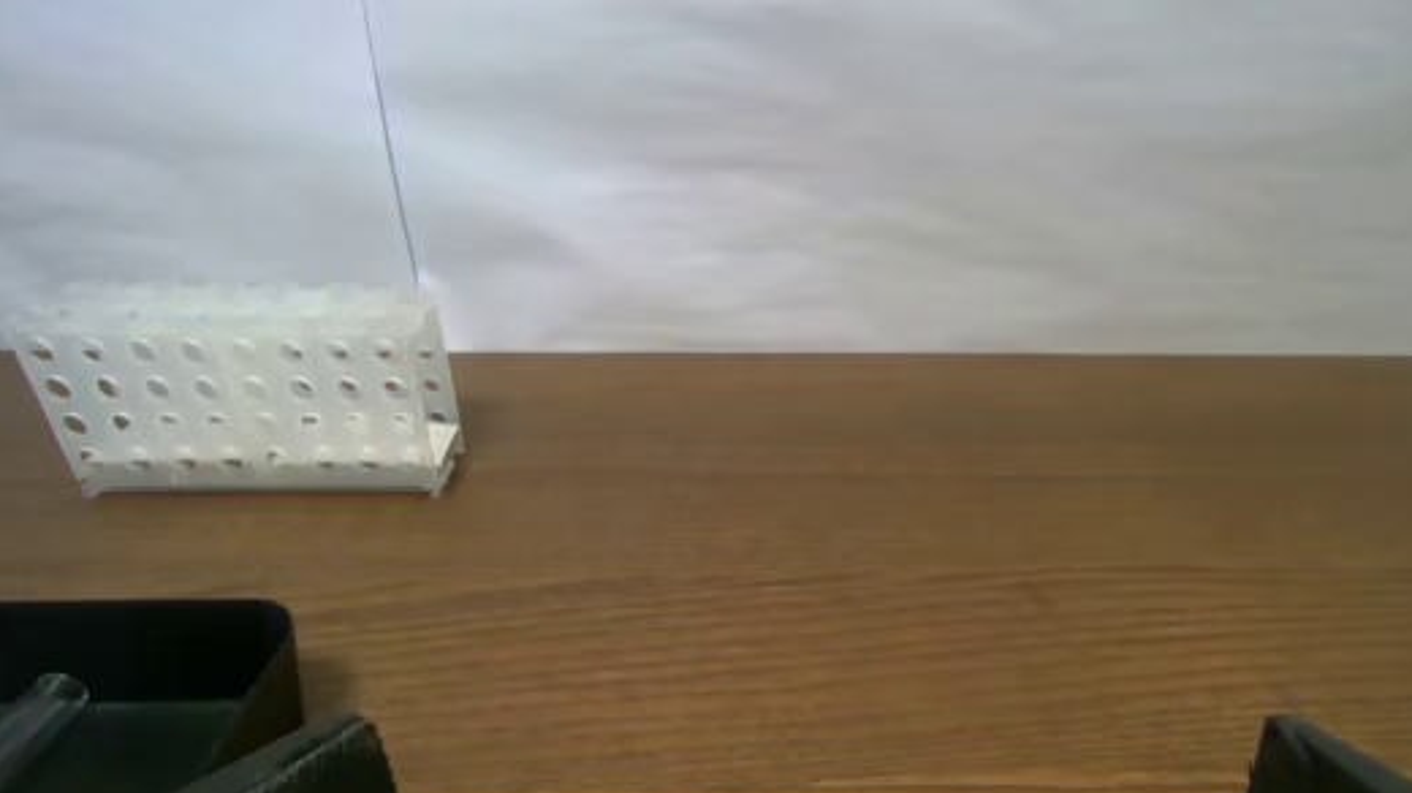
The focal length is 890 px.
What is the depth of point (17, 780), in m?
0.294
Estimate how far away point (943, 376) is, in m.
0.612
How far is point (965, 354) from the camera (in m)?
0.645
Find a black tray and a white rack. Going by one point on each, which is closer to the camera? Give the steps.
Black tray: pixel (183, 664), depth ≈ 31.9 cm
White rack: pixel (256, 389), depth ≈ 42.6 cm
Depths: 31.9 < 42.6
Closer: black tray
